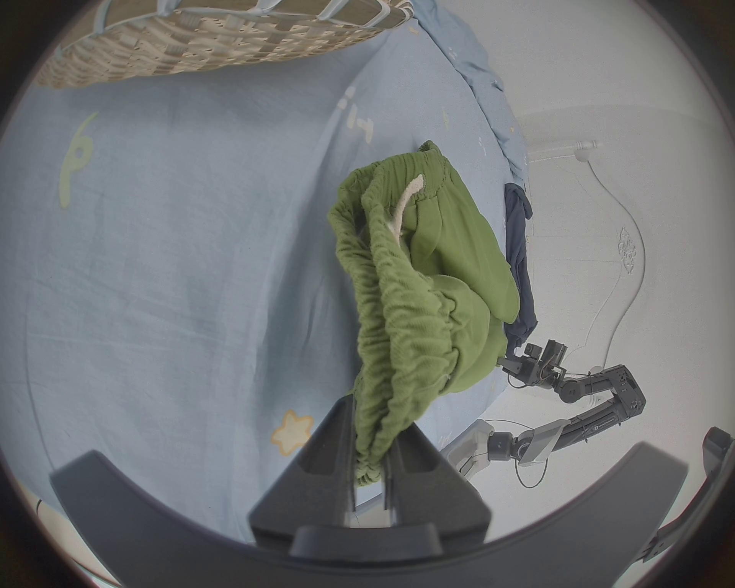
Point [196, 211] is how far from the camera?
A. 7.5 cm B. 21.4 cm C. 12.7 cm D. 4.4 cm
A

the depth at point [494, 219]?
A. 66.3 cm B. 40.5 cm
B

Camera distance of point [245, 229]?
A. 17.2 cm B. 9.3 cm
B

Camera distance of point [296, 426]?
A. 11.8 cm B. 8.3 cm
A

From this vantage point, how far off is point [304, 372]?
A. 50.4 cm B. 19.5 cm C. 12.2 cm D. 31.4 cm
C

